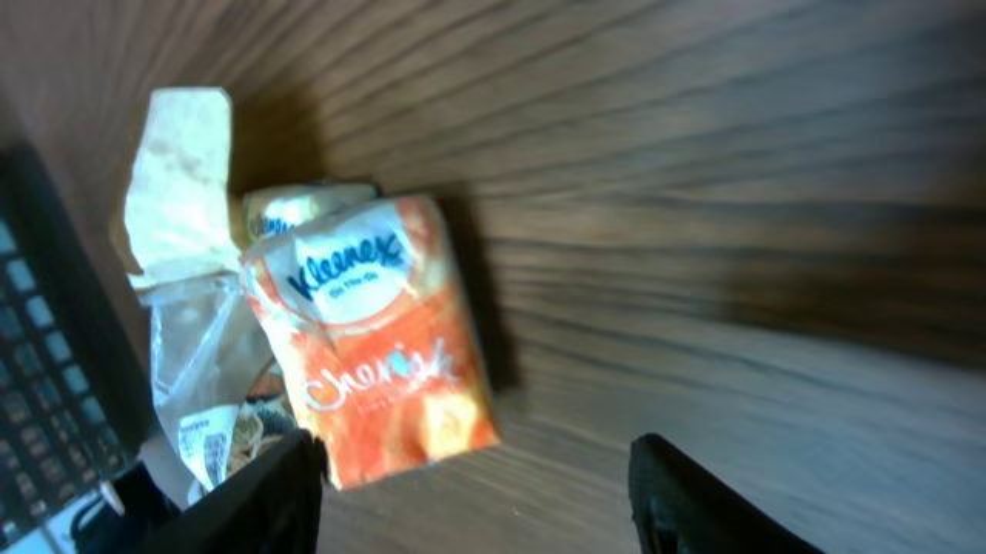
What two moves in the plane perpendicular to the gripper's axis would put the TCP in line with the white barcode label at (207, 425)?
left: 11.0 cm, then down: 6.2 cm

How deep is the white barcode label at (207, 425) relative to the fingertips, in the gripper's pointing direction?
roughly 7.8 cm

